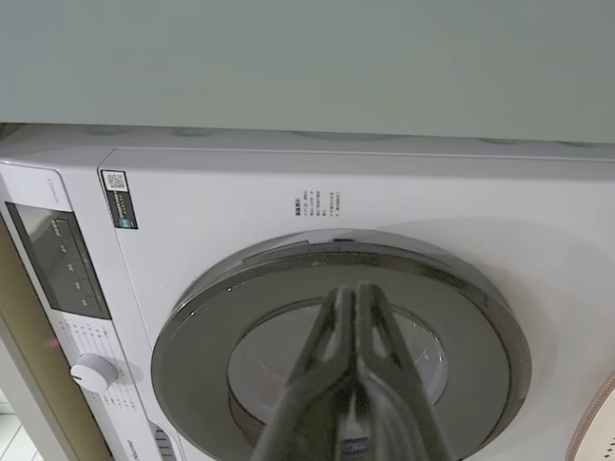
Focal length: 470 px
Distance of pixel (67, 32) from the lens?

40.8 centimeters

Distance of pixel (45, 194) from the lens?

51.1 centimeters

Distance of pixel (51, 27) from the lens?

40.7 centimeters

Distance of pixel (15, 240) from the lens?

56.0 centimeters

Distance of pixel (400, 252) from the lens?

47.7 centimeters

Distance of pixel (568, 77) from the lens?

39.9 centimeters

